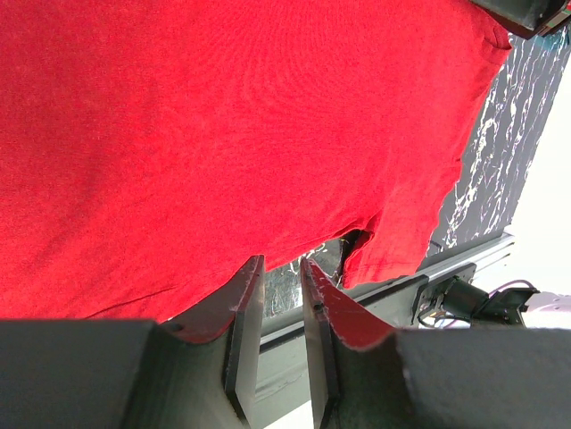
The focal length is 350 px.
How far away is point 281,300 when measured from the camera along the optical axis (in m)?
0.368

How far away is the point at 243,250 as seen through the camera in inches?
12.19

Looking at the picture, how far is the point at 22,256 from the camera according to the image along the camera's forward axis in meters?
0.207

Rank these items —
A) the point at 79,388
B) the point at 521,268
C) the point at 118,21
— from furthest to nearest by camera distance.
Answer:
the point at 521,268
the point at 118,21
the point at 79,388

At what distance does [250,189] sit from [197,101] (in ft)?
0.272

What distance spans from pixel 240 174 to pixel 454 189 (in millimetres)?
386

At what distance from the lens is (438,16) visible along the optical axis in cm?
36.1

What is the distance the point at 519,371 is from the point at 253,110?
0.261 metres

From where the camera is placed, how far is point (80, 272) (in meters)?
0.231

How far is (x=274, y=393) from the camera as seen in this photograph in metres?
0.414

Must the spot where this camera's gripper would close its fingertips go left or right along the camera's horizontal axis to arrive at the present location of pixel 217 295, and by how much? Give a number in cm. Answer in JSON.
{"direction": "left", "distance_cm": 1.8}

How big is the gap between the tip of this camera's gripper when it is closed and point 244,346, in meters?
0.058

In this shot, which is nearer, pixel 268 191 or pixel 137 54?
pixel 137 54

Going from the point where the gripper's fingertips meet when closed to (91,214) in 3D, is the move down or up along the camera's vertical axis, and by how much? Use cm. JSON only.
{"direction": "up", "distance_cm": 2.2}

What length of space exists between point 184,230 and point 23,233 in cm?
10.0

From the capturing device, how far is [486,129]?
52.9 cm

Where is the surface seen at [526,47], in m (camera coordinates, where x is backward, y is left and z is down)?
(-0.521, -0.364, -0.257)

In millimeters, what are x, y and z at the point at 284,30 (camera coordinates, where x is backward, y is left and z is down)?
(-261, 2, -141)

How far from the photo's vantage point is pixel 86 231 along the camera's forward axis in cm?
22.5

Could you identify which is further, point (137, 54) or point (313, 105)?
point (313, 105)

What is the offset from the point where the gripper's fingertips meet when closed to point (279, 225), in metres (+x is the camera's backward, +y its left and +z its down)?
(-0.177, 0.005, -0.012)

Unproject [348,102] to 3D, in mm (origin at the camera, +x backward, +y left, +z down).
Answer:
(-326, -58, -108)

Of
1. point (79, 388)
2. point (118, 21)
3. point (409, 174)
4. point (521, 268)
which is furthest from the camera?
point (521, 268)

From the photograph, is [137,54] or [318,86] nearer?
[137,54]

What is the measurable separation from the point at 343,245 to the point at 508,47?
1.137 feet

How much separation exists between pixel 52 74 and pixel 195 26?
90 millimetres

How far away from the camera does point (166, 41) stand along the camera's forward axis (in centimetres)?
21.4
